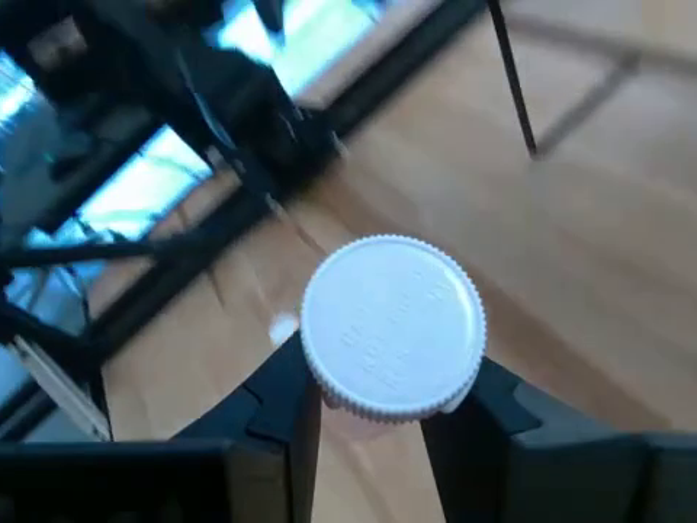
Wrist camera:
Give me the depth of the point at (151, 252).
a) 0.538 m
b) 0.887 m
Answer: a)
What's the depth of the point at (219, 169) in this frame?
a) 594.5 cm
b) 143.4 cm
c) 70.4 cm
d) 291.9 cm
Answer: c)
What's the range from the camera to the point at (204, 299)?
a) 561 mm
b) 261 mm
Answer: a)
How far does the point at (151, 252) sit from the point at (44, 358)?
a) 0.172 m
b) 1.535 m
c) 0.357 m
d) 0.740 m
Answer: a)
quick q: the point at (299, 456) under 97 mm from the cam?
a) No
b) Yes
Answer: b)
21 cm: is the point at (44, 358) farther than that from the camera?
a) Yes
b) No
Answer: a)
